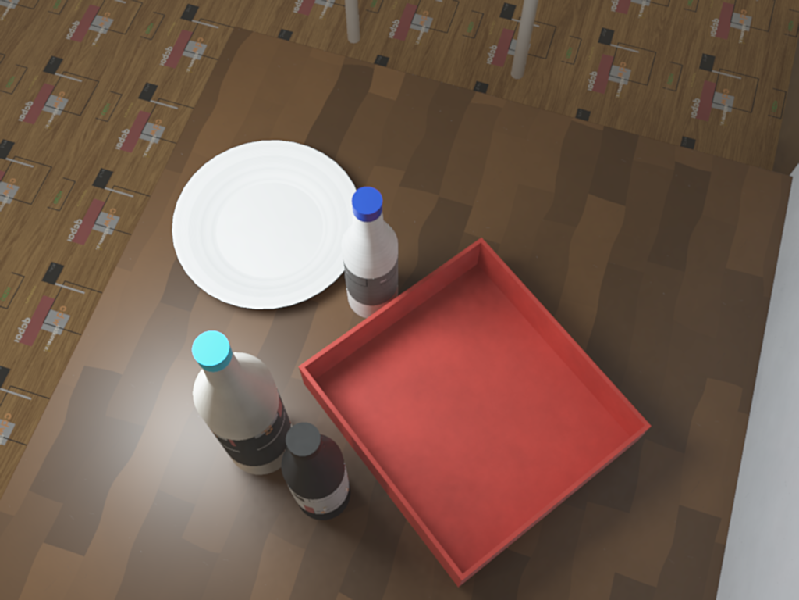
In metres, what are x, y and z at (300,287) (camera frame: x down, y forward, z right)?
(-0.014, 1.086, -0.117)

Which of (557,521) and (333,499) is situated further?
(557,521)

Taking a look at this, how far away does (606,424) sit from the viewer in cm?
103.4

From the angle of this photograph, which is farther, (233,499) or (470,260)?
(470,260)

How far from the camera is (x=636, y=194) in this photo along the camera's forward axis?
3.787 feet

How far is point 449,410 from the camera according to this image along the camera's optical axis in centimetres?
104.0

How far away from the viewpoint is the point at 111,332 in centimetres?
108.1

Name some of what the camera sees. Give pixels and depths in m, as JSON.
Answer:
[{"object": "bottle", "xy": [240, 405], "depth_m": 0.823}]

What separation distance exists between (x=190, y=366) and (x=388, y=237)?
0.968 feet

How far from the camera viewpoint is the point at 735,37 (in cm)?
208.8

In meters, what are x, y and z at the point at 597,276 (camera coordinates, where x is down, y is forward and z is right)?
(-0.028, 1.109, 0.240)

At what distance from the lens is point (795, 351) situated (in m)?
0.947

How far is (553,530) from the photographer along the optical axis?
0.990m

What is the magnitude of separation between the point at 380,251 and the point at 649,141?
0.446 m

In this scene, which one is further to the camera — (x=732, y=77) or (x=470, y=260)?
(x=732, y=77)

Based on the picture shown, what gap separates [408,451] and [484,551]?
0.135 m

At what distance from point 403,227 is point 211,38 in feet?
3.803

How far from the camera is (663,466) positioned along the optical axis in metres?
1.018
